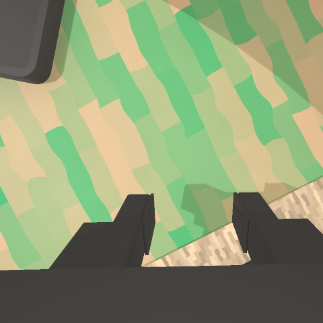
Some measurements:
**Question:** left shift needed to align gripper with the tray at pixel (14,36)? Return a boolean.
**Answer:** True

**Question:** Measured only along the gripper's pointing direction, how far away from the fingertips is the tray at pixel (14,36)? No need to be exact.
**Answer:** 78 mm.

